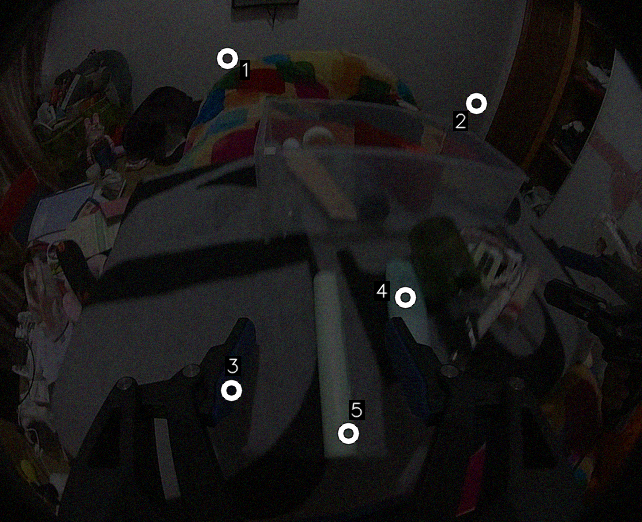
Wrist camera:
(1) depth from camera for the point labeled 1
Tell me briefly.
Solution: The point labeled 1 is at a depth of 1122 mm.
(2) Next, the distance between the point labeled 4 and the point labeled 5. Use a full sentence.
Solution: As the crow flies, the point labeled 4 to the point labeled 5 is 87 mm.
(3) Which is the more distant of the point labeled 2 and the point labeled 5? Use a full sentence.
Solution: Of the point labeled 2 and the point labeled 5, the one farther from the camera is the point labeled 2.
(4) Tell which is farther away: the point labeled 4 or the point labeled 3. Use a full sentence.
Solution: Of the pair the point labeled 4 and the point labeled 3, the one farther out is the point labeled 4.
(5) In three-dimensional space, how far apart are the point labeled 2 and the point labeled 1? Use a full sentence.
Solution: The point labeled 1 lies at a distance from the point labeled 2 of about 2168 mm.
